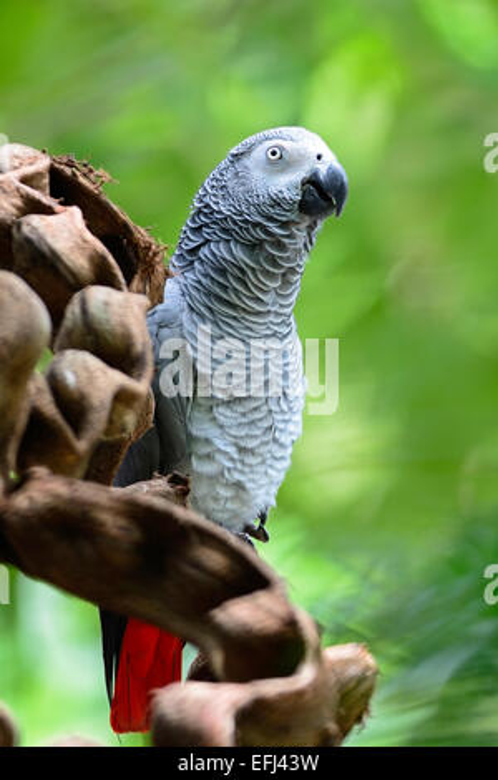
Of the point at (x=208, y=291) and the point at (x=115, y=110), nearest the camera position is the point at (x=208, y=291).
Of the parrot at (x=206, y=326) and the point at (x=77, y=385), nearest the camera position is the point at (x=77, y=385).
The point at (x=92, y=402) has a depth from the camera of 44.5 centimeters.
The direct distance between the parrot at (x=206, y=326) and the point at (x=115, y=110) works out to 24.2 centimeters.
A straight line from the point at (x=208, y=291) to the point at (x=92, y=402) would be 29.2 centimeters long.
